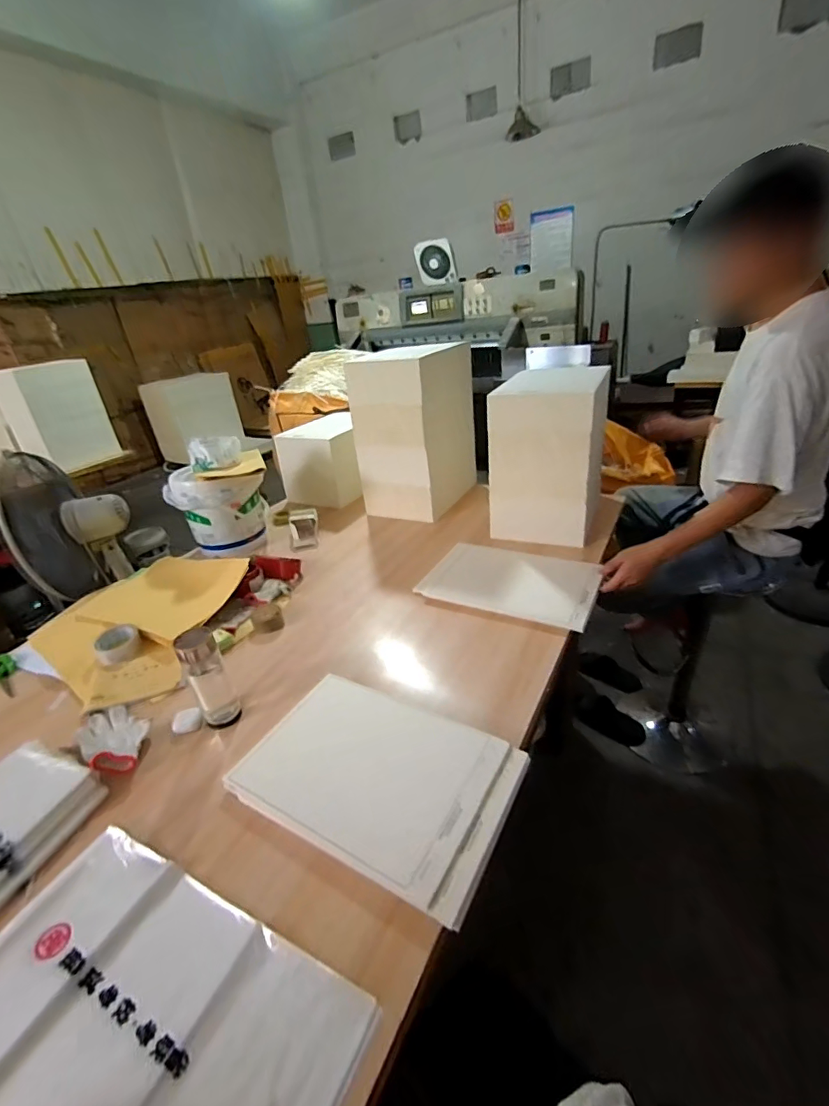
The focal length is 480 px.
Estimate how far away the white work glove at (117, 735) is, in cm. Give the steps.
Edge pixels: (76, 736), (148, 736)
Real span ≈ 13.5 cm
Span in the image = 148 − 76 = 72 px
Depth = focal length × real span / span in the image = 480 × 13.5 / 72 = 90.0 cm
